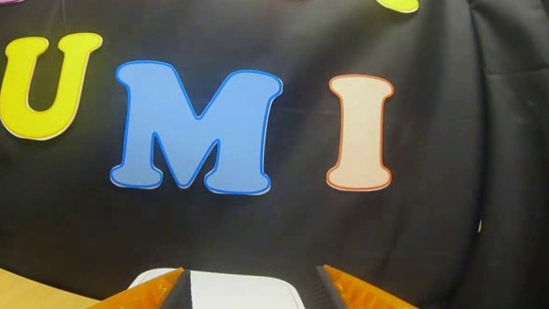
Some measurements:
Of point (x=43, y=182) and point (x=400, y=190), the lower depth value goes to point (x=43, y=182).
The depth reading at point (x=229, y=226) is 59.2 centimeters.
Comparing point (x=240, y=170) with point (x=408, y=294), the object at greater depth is point (x=408, y=294).
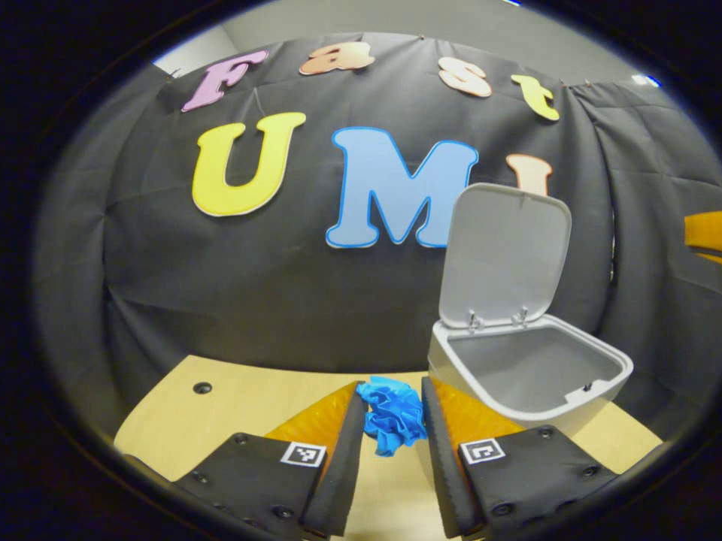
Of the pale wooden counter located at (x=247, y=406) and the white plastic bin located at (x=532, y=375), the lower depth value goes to the white plastic bin.
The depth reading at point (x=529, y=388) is 28.5 centimeters.
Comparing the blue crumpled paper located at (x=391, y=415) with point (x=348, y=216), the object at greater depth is point (x=348, y=216).
